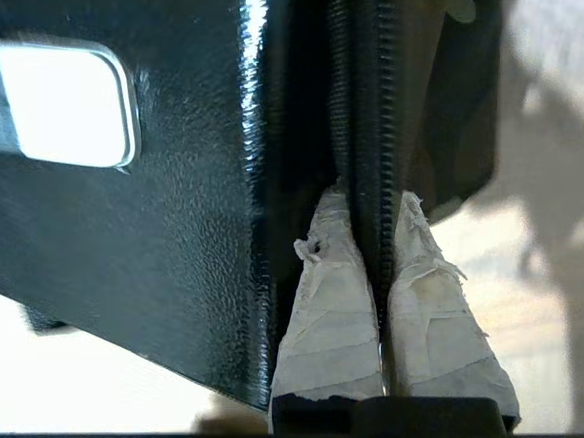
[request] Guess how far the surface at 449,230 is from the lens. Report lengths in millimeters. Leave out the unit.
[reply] 353
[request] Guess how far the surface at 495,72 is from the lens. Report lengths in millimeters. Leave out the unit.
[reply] 291
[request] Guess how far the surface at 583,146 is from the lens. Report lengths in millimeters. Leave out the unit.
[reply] 303
